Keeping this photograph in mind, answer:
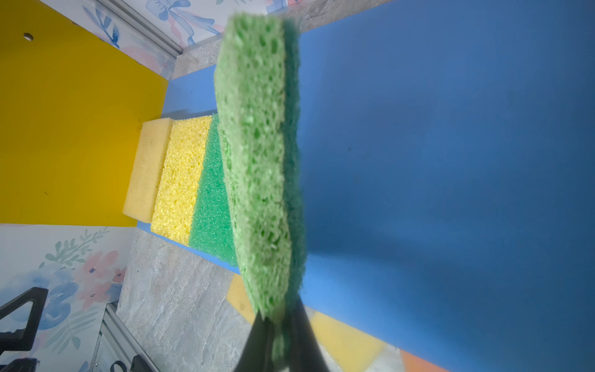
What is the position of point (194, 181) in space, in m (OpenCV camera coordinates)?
(-0.085, -0.004, 0.202)

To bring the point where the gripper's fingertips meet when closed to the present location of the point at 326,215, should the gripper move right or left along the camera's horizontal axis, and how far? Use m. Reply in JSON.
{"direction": "right", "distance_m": 0.031}

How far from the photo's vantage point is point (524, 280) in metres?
0.089

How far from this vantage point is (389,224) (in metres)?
0.120

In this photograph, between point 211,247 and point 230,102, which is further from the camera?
point 211,247

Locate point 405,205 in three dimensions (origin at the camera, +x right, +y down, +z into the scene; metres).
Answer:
(0.070, 0.010, 0.117)

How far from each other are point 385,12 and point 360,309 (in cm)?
17.9

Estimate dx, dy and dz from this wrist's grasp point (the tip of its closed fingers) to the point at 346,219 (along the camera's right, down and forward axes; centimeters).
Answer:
(4.3, -3.0, 3.9)

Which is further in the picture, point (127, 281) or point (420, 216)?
point (127, 281)

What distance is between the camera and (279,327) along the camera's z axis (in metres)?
0.072

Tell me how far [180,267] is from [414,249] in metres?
0.456

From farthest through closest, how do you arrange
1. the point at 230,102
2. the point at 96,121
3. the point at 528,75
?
the point at 96,121 → the point at 528,75 → the point at 230,102

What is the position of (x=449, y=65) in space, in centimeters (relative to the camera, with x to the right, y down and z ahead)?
(9.4, -6.3, 11.6)

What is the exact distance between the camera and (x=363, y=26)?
14.7 centimetres

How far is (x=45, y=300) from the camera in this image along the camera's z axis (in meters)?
0.250

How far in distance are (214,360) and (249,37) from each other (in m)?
0.443

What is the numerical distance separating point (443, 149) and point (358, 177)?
4.6cm

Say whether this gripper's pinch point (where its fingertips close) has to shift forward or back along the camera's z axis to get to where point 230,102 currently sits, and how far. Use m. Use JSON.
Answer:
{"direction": "back", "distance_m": 0.028}

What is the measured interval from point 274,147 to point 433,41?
0.419 ft

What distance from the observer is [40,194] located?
0.689 ft

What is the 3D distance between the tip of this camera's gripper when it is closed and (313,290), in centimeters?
5.1

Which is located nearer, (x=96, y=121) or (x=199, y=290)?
(x=96, y=121)

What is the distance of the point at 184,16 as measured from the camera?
51.9 centimetres

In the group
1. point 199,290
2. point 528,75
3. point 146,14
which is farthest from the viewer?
point 146,14

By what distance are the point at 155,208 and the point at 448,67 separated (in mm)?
275

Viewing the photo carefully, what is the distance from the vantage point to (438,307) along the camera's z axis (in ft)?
0.336

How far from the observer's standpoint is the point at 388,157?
0.126 meters
